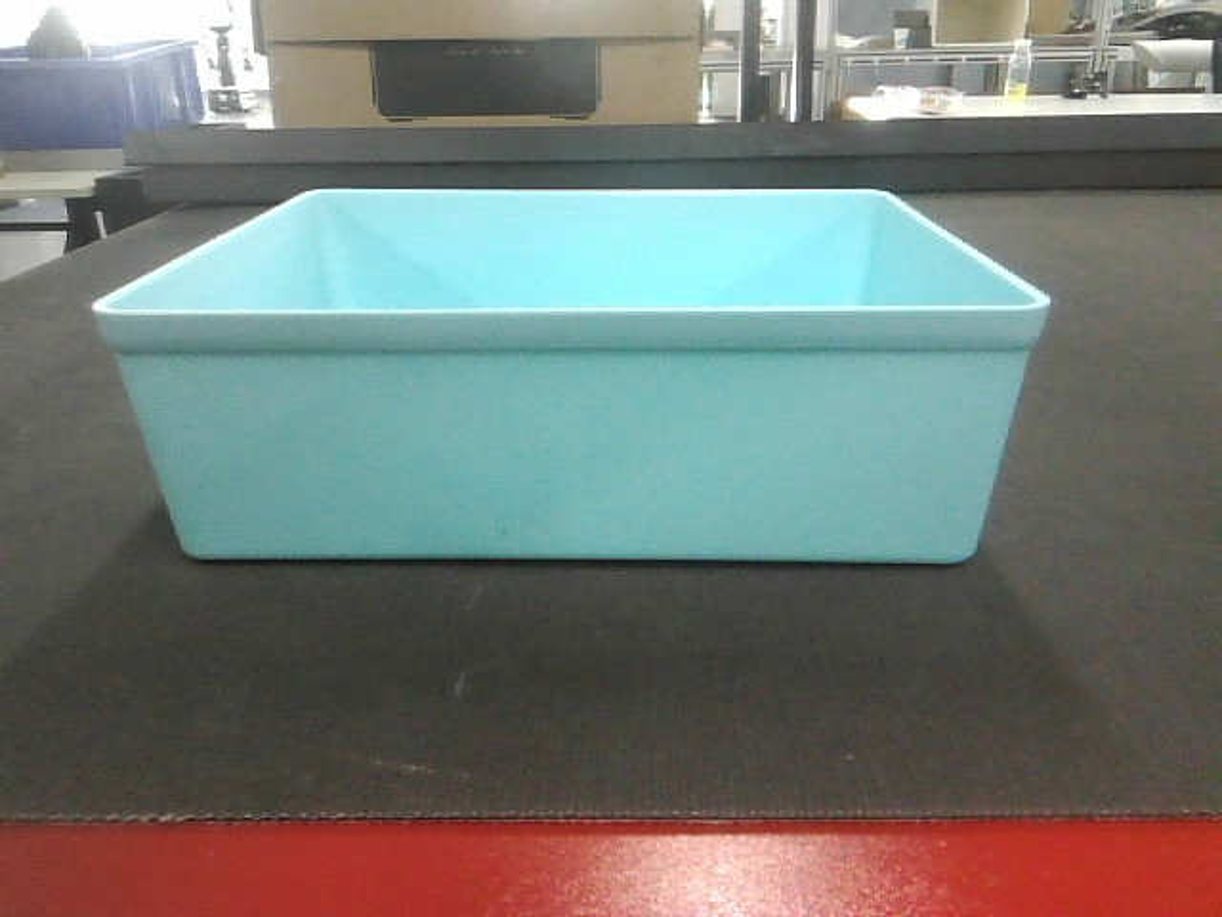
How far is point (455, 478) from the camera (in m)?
0.338
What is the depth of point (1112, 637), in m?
0.306
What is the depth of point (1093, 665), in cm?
29.4
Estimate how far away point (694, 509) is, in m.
0.340
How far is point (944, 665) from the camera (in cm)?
29.6
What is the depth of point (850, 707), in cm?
27.9
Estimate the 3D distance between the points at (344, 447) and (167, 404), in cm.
6.2
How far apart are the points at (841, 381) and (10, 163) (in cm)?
188.5
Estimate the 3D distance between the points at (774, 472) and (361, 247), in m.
0.311
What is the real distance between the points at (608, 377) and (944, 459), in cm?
12.0
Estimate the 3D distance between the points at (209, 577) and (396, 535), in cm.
7.3
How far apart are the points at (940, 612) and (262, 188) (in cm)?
99.3
